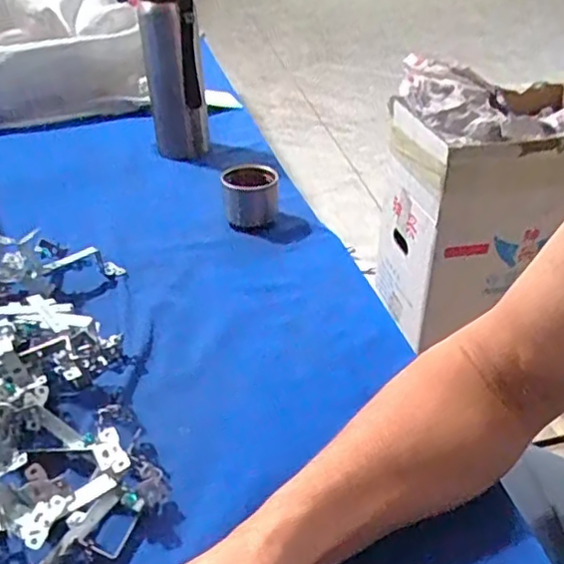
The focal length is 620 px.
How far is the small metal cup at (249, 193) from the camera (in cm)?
71.4
